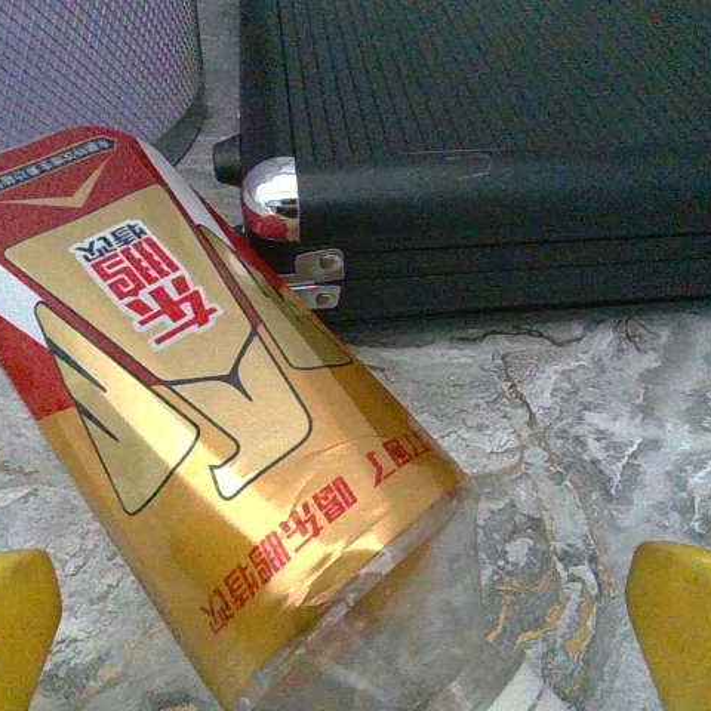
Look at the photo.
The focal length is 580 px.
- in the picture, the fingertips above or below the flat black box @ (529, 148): Below
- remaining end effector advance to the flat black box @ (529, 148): 10 cm
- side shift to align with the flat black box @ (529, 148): Right 5 cm
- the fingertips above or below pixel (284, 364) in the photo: Below
